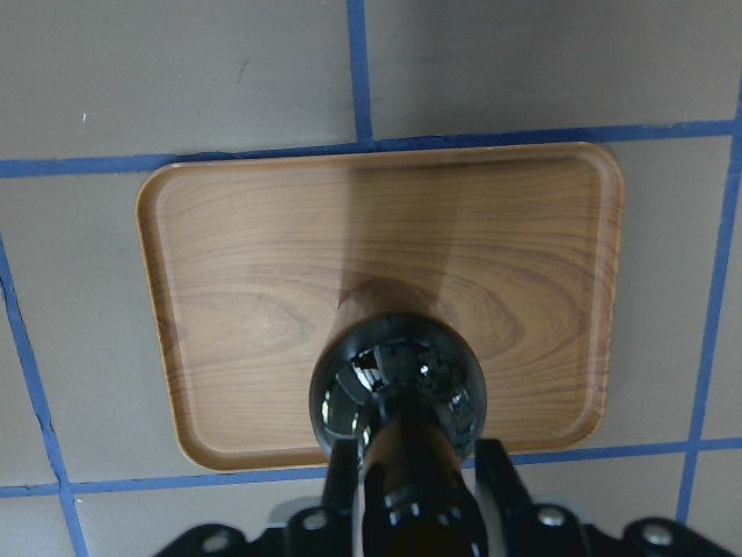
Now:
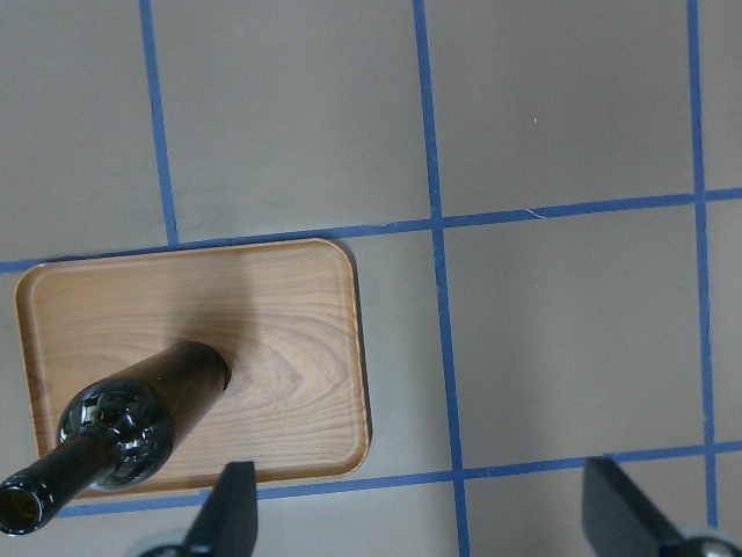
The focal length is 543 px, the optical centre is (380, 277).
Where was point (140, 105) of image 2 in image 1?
out of view
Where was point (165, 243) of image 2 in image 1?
[353, 139]
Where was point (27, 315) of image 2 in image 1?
[152, 235]
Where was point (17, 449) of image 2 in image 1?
[141, 407]
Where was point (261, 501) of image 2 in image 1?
hidden
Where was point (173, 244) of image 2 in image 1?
[365, 141]
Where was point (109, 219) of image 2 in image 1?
[271, 99]
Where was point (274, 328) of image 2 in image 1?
[494, 265]
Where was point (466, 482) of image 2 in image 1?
[700, 454]
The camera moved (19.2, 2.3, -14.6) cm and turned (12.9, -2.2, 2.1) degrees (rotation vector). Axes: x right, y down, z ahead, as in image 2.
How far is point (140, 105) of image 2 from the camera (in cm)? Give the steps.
Match in image 1: out of view, so can't triangulate
Depth by eye ~ 48.5 cm
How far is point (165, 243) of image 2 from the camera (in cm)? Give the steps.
Match in image 1: (353, 139)
Lens distortion: small
Corrected for the turn = (353, 139) rotated by (-12.9, 2.2, -2.1) degrees = (372, 265)
Parallax in x = 372 - 165 = 207 px
Pixels from centre = 372 - 380 = -8 px
Depth = (focal length * move right - pixels from centre * move ahead) / parallax = (543 * 19.2 - (-8) * (-14.6)) / 207 = (10425.6 - 116.8) / 207 = 10308.8 / 207 = 49.8 cm
